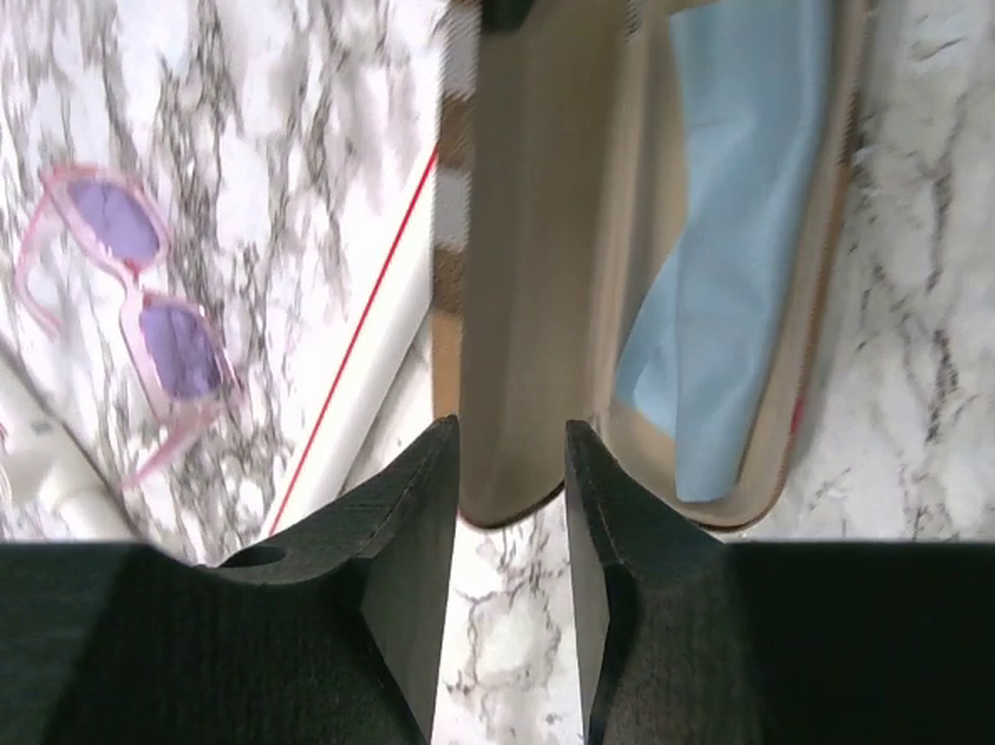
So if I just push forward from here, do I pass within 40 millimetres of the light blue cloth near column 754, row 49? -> No.
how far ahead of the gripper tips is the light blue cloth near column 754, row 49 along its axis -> About 8.1 centimetres.
